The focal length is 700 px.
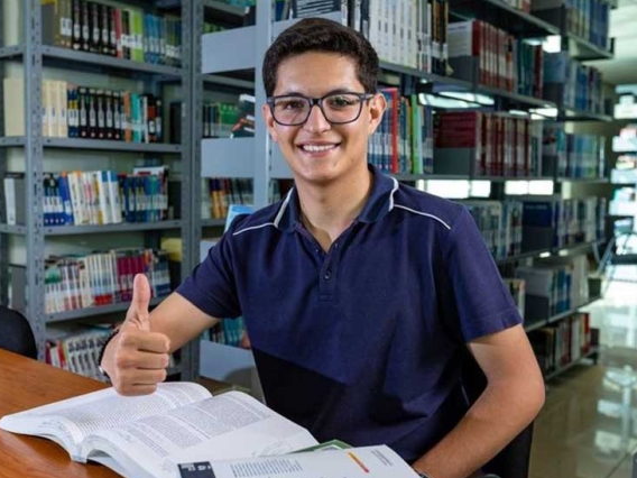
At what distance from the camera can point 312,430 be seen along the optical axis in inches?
52.5

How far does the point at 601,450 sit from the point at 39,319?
255 cm

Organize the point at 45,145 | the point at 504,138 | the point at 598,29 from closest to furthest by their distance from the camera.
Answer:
the point at 45,145 → the point at 504,138 → the point at 598,29

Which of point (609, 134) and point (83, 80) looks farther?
point (609, 134)

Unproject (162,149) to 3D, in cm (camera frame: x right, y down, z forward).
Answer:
(-79, -45, 353)

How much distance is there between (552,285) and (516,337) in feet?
10.2

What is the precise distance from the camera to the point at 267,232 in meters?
1.43

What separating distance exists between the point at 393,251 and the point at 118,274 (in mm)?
2393

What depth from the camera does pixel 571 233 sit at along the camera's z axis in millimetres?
4569

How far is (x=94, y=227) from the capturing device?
323cm

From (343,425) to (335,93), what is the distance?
0.62m

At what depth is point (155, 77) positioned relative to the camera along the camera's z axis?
372 centimetres

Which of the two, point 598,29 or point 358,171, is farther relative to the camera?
point 598,29

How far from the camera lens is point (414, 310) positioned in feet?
4.20

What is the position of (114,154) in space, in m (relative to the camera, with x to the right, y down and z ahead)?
(-1.08, -0.45, 3.68)

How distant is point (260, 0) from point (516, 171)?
2.04 metres

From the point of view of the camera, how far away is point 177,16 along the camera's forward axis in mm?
3802

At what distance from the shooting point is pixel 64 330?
3.41 meters

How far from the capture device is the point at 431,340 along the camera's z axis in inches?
50.8

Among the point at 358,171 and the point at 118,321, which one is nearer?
the point at 358,171

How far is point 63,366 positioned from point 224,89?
73.0 inches

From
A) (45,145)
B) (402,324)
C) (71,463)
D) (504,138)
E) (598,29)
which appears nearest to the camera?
(71,463)

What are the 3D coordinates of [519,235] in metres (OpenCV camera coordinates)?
(1.15, -0.02, 4.04)
